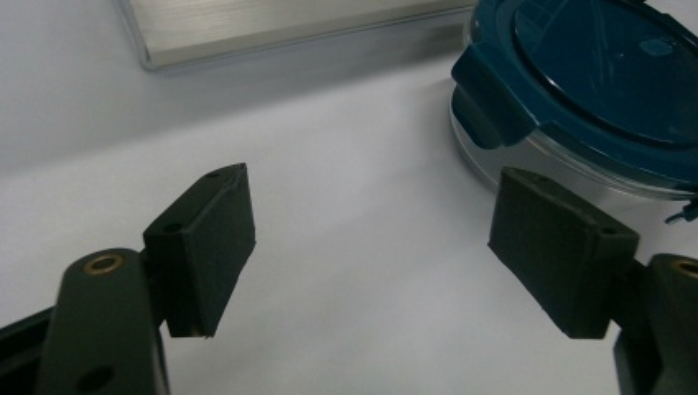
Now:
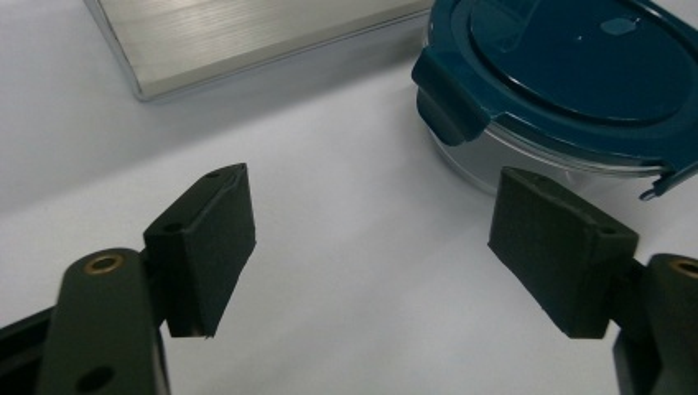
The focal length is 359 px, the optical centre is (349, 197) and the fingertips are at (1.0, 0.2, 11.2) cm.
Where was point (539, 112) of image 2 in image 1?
[581, 123]
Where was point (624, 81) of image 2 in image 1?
[663, 103]
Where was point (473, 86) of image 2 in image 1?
[519, 90]
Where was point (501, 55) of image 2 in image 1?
[544, 62]
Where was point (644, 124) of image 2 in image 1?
[679, 147]
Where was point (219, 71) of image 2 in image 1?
[236, 47]
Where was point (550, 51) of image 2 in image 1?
[593, 64]
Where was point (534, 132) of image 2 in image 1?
[573, 141]
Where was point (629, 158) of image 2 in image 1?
[661, 178]
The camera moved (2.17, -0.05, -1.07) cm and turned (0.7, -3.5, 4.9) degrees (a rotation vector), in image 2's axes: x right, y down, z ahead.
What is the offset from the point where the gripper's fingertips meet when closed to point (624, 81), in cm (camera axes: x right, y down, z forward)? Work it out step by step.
Match in image 1: (663, 103)
Lens distortion: small
With the camera's turn undone = (663, 103) rotated by (-0.7, 3.5, -4.9) degrees = (693, 74)
Shift in x = 693 - 624 = 69 px
Pixels from centre = 693 - 349 = 344 px
Depth = (focal length · move right - pixels from centre · move ahead) / shift = (359 · 2.17 - 344 · (-1.07)) / 69 = (779.03 - (-368.08)) / 69 = 1147.11 / 69 = 16.6 cm
Right of the camera ≈ 12.9 cm
Down from the camera ≈ -5.5 cm
Offset = (right, down, depth) - fingertips = (12.9, -5.5, 16.6) - (1.0, 0.2, 11.2) = (11.9, -5.7, 5.4) cm
Is that point where the fingertips would close? no
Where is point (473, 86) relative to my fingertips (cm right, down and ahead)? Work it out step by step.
Match in image 1: (519, 90)
Lens distortion: small
With the camera's turn undone = (519, 90) rotated by (-0.7, 3.5, -4.9) degrees = (536, 76)
Shift in x = 536 - 473 = 63 px
Pixels from centre = 536 - 349 = 187 px
Depth = (focal length · move right - pixels from centre · move ahead) / shift = (359 · 2.17 - 187 · (-1.07)) / 63 = (779.03 - (-200.09)) / 63 = 979.12 / 63 = 15.5 cm
Right of the camera = (x - centre x) · depth / focal length = (473 - 349) · 15.5 / 359 = 5.4 cm
Down from the camera = (y - centre y) · depth / focal length = (86 - 197) · 15.5 / 359 = -4.8 cm
Offset = (right, down, depth) - fingertips = (5.4, -4.8, 15.5) - (1.0, 0.2, 11.2) = (4.4, -5.0, 4.3) cm
Is that point where the fingertips would close? no
